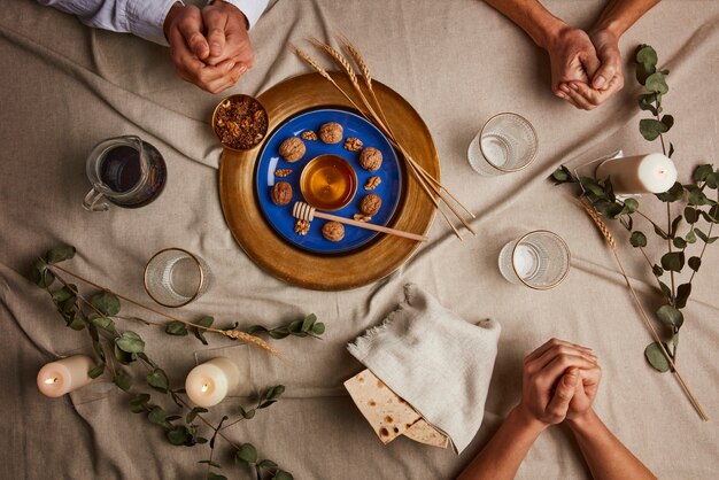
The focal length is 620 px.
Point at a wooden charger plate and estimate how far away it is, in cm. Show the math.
Position in the image: (327, 264)
Opposite edges: (252, 257), (417, 115)
Size in the image = √((417 - 252)² + (257 - 115)²) = 218 px
Physical size ≈ 32.6 cm
Distance from the camera = focal length × physical size / size in the image = 620 × 32.6 / 218 = 92.7 cm
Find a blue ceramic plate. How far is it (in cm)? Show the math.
Position in the image: (319, 148)
Opposite edges: (257, 198), (397, 160)
Size in the image = √((397 - 257)² + (198 - 160)²) = 145 px
Physical size ≈ 21.9 cm
Distance from the camera = focal length × physical size / size in the image = 620 × 21.9 / 145 = 93.6 cm
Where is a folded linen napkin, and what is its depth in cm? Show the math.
Position in the image: (433, 363)
Opposite edges: (391, 314), (482, 417)
Size in the image = √((482 - 391)² + (417 - 314)²) = 137 px
Physical size ≈ 20.2 cm
Distance from the camera = focal length × physical size / size in the image = 620 × 20.2 / 137 = 91.4 cm
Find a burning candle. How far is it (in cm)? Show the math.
Position in the image: (639, 173)
Opposite edges: (596, 173), (675, 173)
Size in the image = 675 - 596 = 79 px
Physical size ≈ 11.3 cm
Distance from the camera = focal length × physical size / size in the image = 620 × 11.3 / 79 = 88.7 cm
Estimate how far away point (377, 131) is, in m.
0.938
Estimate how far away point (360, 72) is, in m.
0.953
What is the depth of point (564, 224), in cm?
96.4
